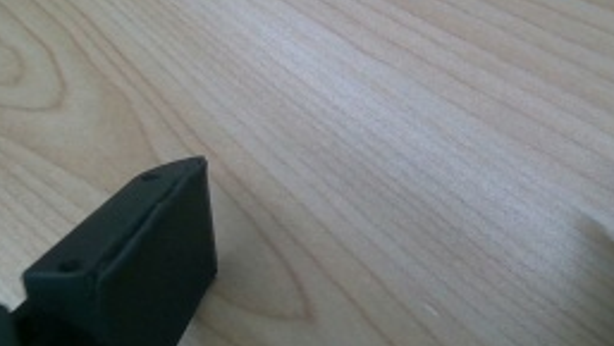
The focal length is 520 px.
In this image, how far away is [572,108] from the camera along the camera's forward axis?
11.1 cm

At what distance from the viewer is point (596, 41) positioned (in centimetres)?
11.8

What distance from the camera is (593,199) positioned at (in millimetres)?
102

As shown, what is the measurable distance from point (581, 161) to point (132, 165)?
9.7cm

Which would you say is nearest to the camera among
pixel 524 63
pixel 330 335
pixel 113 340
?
pixel 113 340

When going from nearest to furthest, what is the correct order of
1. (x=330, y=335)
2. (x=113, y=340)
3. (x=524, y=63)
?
(x=113, y=340) → (x=330, y=335) → (x=524, y=63)

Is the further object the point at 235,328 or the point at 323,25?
the point at 323,25

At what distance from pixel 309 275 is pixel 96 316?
0.05 m

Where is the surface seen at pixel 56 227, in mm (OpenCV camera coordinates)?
(-50, 11, 112)

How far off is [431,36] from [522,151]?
0.04m

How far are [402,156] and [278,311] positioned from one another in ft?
0.13

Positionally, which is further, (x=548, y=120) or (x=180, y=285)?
(x=548, y=120)

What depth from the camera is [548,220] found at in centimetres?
10.1

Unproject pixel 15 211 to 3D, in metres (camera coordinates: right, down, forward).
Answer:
(-0.059, 0.008, 0.115)

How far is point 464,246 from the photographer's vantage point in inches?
3.96

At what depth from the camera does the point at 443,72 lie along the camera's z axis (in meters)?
0.12

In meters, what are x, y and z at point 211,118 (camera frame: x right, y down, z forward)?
(-0.021, -0.013, 0.120)

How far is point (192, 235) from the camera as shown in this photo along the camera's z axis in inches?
3.33

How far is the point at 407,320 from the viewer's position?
96 millimetres

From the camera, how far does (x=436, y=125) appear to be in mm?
113

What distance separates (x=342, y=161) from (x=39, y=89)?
7.3 cm

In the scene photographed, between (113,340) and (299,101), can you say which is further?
(299,101)

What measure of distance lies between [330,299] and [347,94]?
0.05 m
